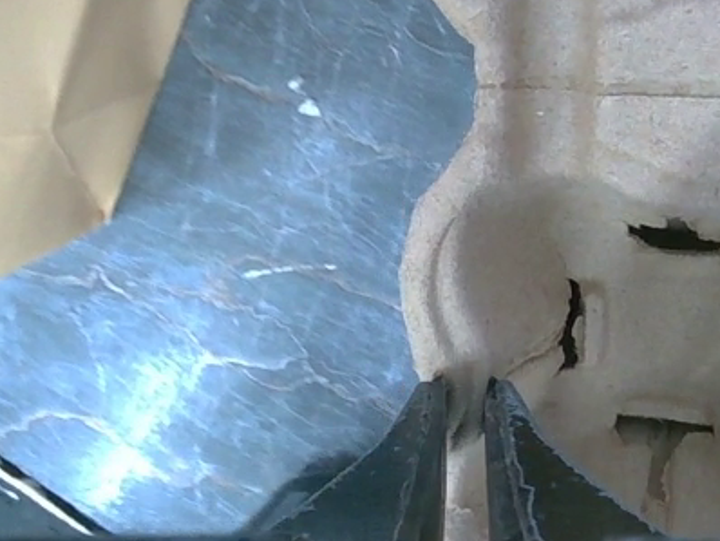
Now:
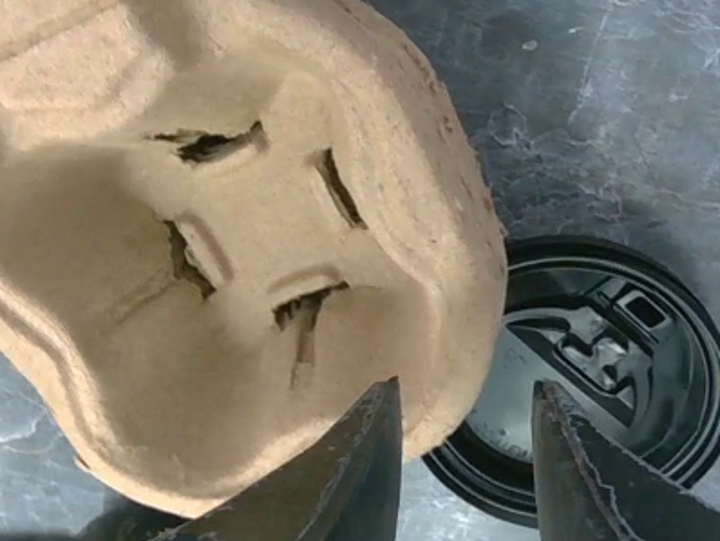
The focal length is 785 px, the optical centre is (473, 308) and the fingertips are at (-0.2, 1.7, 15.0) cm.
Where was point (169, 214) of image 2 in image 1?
[577, 274]
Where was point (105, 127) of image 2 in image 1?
[674, 200]
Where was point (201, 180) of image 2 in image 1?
[636, 260]
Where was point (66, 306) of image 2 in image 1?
[494, 344]
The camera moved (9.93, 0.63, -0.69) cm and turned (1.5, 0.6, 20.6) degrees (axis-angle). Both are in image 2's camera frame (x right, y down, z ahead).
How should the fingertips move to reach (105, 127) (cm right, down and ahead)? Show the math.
Match in image 1: (674, 200)
Lens distortion: small
Without the rotation = (674, 200) rotated by (-1.5, -0.6, -20.6) degrees = (618, 159)
Parallax in x = 618 - 105 = 513 px
Pixels from centre = 618 - 473 = 145 px
Depth = (focal length × move right - pixels from centre × move ahead) / parallax = (785 × 9.93 - 145 × (-0.69)) / 513 = (7795.05 - (-100.05)) / 513 = 7895.1 / 513 = 15.4 cm
Right of the camera = (x - centre x) × depth / focal length = (105 - 473) × 15.4 / 785 = -7.2 cm
Down from the camera = (y - centre y) × depth / focal length = (127 - 308) × 15.4 / 785 = -3.6 cm
From the fingertips = (right, down, depth) - fingertips = (-7.2, -3.6, 15.4) - (-0.2, 1.7, 15.0) = (-7.0, -5.3, 0.4) cm
Would the fingertips close on that exact spot? no
